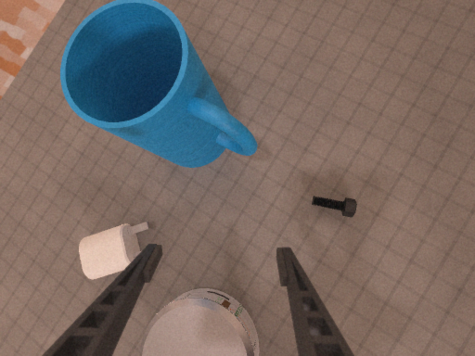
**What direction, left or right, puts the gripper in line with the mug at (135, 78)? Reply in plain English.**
With respect to the fingers, the mug at (135, 78) is located on the left.

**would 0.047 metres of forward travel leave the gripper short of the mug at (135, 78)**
yes

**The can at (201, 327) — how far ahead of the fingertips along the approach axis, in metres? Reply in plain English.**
Projected onto the approach axis, the distance from the fingertips to the can at (201, 327) comes to 0.04 metres.

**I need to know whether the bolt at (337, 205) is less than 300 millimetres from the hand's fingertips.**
yes

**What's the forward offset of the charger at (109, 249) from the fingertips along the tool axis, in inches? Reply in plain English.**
Along where the gripper points, the separation between its tips and the charger at (109, 249) is 3 inches.

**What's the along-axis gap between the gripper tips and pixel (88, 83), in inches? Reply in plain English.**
To be level with pixel (88, 83), the gripper must still advance 3 inches.

